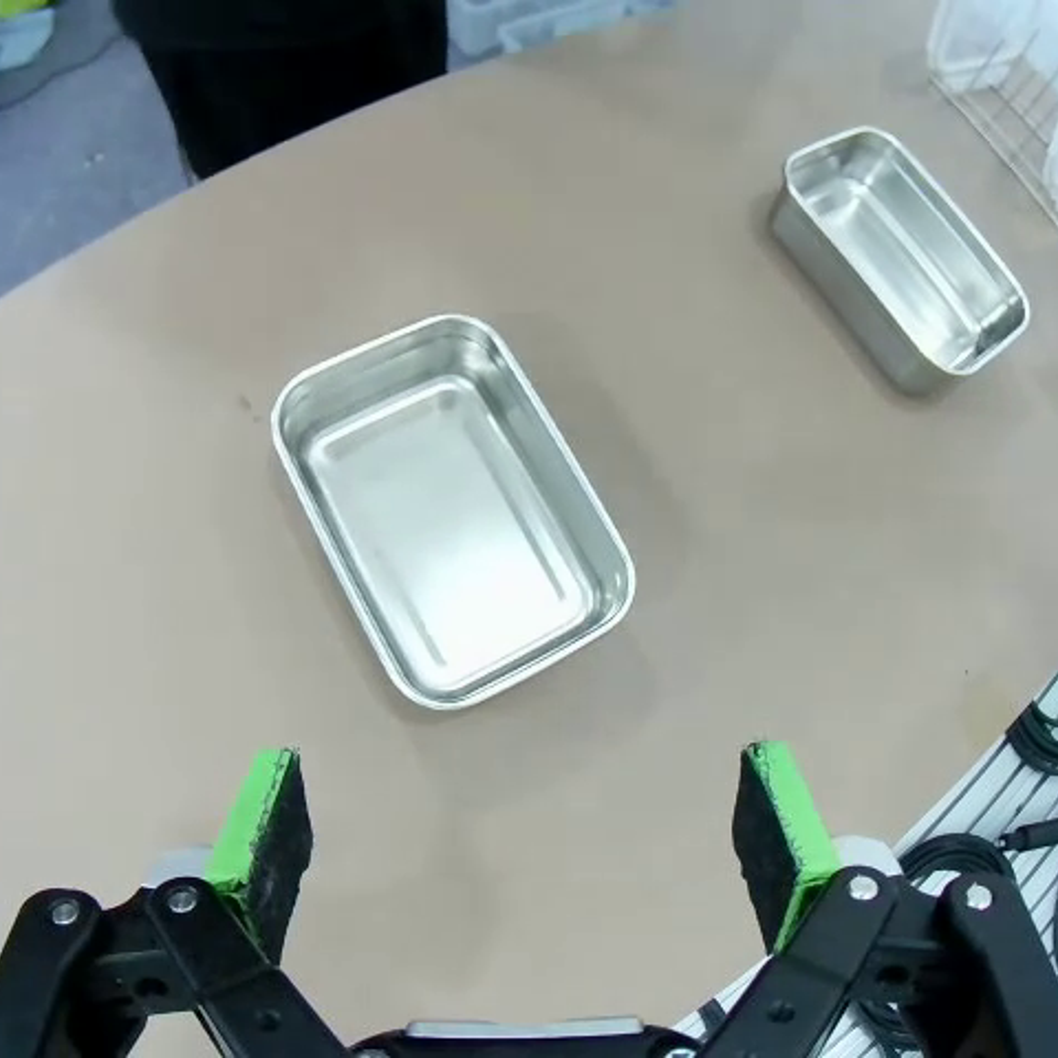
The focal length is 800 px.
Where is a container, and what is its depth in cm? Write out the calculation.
Location: (468, 538)
Edges: (366, 345), (536, 668)
Apparent span = sqrt((536 - 366)**2 + (668 - 345)**2) = 365 px
Real span ~ 18.8 cm
Distance from the camera = focal length * real span / apparent span = 800 * 18.8 / 365 = 41.2 cm
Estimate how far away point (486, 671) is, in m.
0.407
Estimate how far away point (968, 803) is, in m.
0.546
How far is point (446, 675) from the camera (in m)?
0.406
